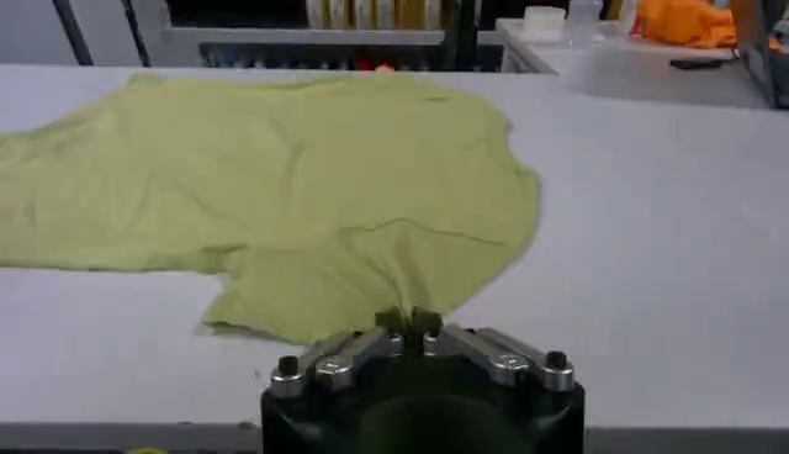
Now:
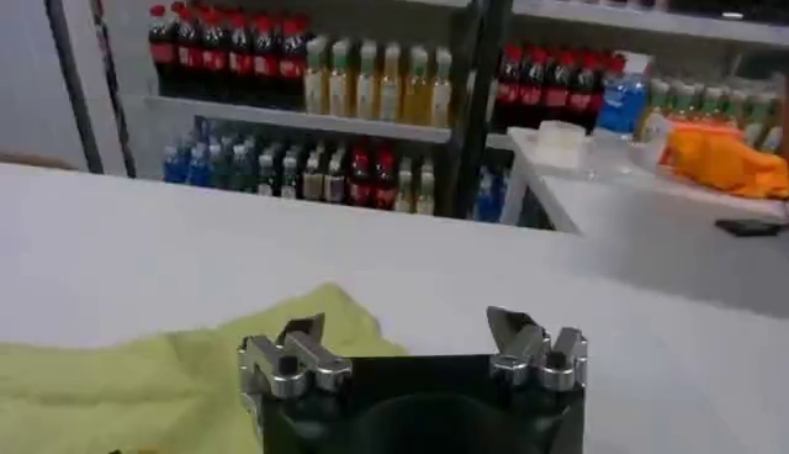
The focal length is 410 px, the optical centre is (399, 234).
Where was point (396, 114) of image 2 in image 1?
[392, 20]
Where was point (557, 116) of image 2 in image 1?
[540, 3]
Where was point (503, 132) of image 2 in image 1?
[492, 28]
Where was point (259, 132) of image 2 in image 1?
[266, 56]
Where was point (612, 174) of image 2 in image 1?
[588, 40]
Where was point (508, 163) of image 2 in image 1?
[498, 59]
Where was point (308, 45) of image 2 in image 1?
out of view
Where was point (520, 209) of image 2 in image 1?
hidden
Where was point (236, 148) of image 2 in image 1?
hidden
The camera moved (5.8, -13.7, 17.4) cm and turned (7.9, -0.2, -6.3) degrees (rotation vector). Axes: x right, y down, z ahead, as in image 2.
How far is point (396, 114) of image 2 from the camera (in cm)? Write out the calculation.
In image 1: (392, 20)
Lens distortion: small
With the camera's turn undone = (392, 20) rotated by (-7.9, 0.2, 6.3) degrees = (413, 88)
Shift in y = 88 - 114 = -26 px
Pixels from centre = 88 - 234 = -146 px
Depth = (focal length × move down - pixels from centre × move ahead) / shift = (410 × (-13.7) - (-146) × 17.4) / (-26) = (-5617 - (-2540.4)) / (-26) = -3076.6 / (-26) = 118.3 cm
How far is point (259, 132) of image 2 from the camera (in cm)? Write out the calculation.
In image 1: (266, 56)
Lens distortion: small
With the camera's turn undone = (266, 56) rotated by (-7.9, 0.2, 6.3) degrees = (290, 107)
Shift in x = 290 - 259 = 31 px
Pixels from centre = 290 - 399 = -109 px
Depth = (focal length × move right - pixels from centre × move ahead) / shift = (410 × 5.8 - (-109) × 17.4) / 31 = (2378 - (-1896.6)) / 31 = 4274.6 / 31 = 137.9 cm
